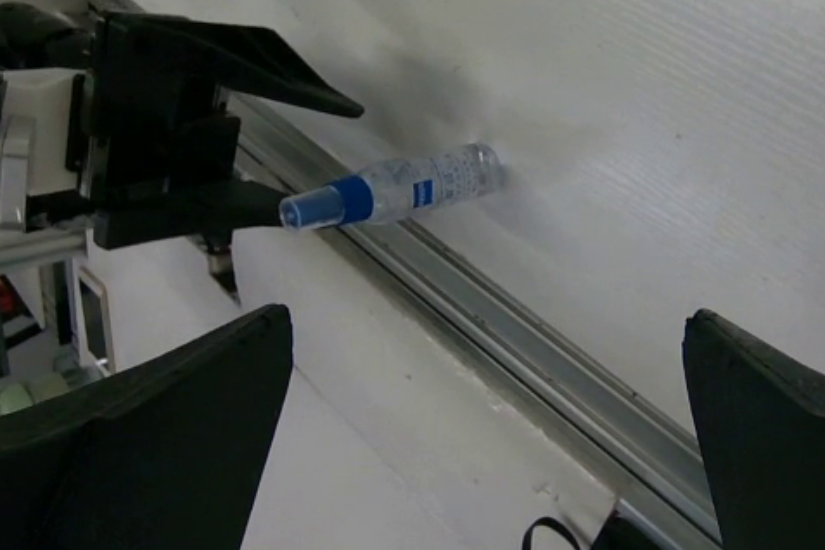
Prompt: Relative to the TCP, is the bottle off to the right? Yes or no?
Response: No.

